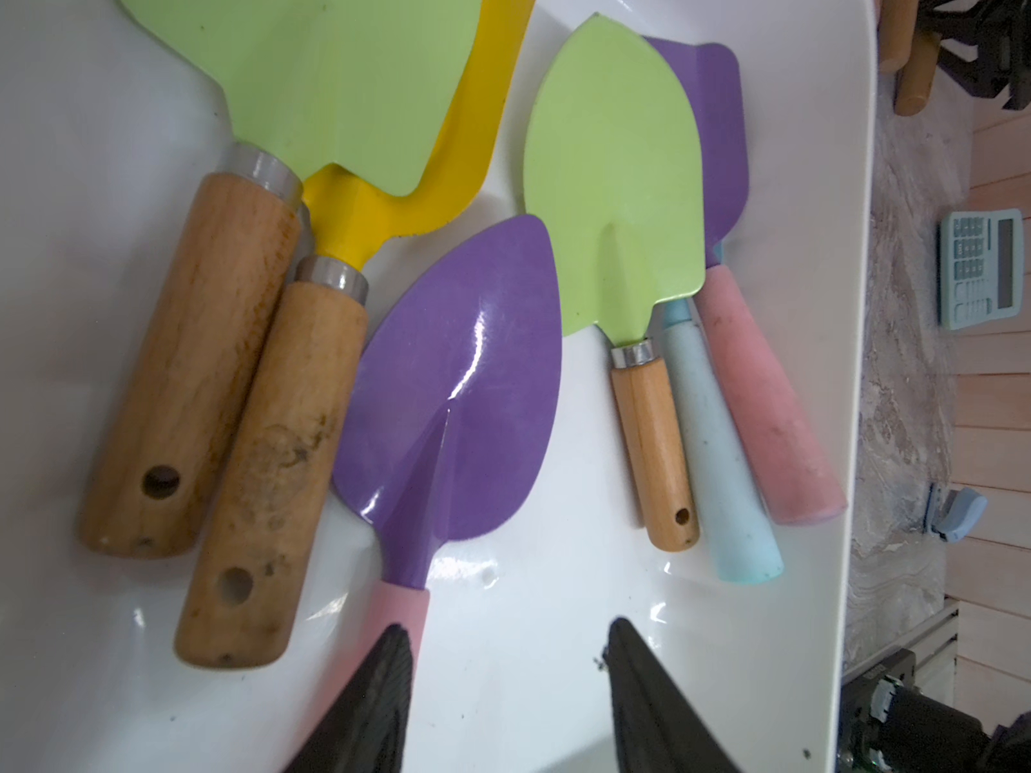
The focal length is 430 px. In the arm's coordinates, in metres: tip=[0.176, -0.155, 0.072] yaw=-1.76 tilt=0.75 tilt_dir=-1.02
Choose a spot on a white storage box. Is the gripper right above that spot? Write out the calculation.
White storage box: at (804, 335)
Spot straight below the gripper: (427, 573)
Offset right in the image ≈ 0.150 m
Offset up in the image ≈ 0.073 m
Image right, in the arm's axes = (cos(yaw), sin(yaw)) = (cos(-1.76), sin(-1.76)) = (-0.188, -0.982)
Image up, in the arm's axes = (-sin(yaw), cos(yaw)) = (0.982, -0.188)
Move = offset right × image right + offset up × image up = 0.150 × (-0.188, -0.982) + 0.073 × (0.982, -0.188) = (0.043, -0.161) m
Target = tip + move = (0.176, -0.155) + (0.043, -0.161) = (0.219, -0.316) m
Distance to move = √(0.043² + (-0.161)²) = 0.167 m
Lined up (within 0.02 m)? 0.167 ≥ 0.02, so no
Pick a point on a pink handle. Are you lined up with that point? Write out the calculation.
Pink handle: at (406, 611)
Spot straight below the gripper: (427, 573)
Offset right in the image ≈ -0.006 m
Offset up in the image ≈ -0.009 m
Image right, in the arm's axes = (cos(yaw), sin(yaw)) = (cos(-1.76), sin(-1.76)) = (-0.188, -0.982)
Image up, in the arm's axes = (-sin(yaw), cos(yaw)) = (0.982, -0.188)
Move = offset right × image right + offset up × image up = -0.006 × (-0.188, -0.982) + (-0.009) × (0.982, -0.188) = (-0.008, 0.008) m
Target = tip + move = (0.176, -0.155) + (-0.008, 0.008) = (0.168, -0.147) m
Distance to move = √((-0.008)² + 0.008²) = 0.011 m
Lined up (within 0.02 m)? 0.011 < 0.02, so yes
